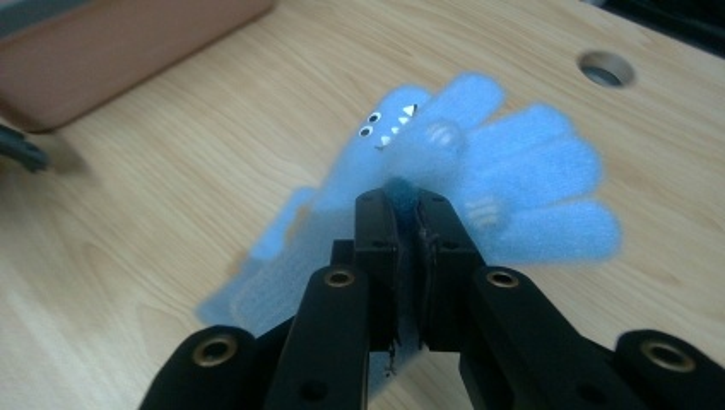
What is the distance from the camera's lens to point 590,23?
35.5 cm

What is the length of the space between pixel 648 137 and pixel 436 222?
0.287 meters

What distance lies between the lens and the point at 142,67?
0.289 m

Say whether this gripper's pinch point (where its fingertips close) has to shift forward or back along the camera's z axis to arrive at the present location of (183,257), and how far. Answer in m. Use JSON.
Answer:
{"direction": "forward", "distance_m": 0.113}

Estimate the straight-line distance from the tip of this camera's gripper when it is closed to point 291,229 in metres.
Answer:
0.130

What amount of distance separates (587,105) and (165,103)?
33.8 cm

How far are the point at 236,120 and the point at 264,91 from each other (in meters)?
0.036

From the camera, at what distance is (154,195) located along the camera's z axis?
0.247m

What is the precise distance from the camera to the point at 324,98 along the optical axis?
0.295 m

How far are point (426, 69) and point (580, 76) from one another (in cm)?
13.3

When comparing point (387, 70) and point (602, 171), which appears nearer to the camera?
point (602, 171)

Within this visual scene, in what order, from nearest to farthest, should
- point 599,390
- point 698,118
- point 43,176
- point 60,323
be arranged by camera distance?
point 599,390
point 60,323
point 43,176
point 698,118

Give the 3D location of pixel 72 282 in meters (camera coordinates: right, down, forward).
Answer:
(-0.169, 0.045, 0.216)

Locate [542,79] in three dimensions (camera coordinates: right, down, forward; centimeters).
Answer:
(15.4, -10.8, 31.3)

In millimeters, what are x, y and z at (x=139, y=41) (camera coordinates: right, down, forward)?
(-165, -122, 274)

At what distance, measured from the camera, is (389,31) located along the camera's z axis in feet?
1.118

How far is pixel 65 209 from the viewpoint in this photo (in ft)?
0.789

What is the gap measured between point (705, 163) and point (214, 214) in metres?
0.354

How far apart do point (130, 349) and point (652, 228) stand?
0.327 metres

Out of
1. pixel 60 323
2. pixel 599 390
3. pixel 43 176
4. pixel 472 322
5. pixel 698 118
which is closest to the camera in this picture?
pixel 599 390

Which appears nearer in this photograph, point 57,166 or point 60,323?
point 60,323

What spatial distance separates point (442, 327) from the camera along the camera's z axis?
82 millimetres

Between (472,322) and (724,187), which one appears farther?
(724,187)

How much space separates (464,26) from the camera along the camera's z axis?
0.347 meters

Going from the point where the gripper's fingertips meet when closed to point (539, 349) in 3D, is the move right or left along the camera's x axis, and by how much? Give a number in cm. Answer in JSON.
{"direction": "right", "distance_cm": 1.8}

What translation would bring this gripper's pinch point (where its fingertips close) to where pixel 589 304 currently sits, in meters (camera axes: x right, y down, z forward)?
(0.125, 0.050, 0.105)

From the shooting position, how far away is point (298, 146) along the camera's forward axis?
270 mm
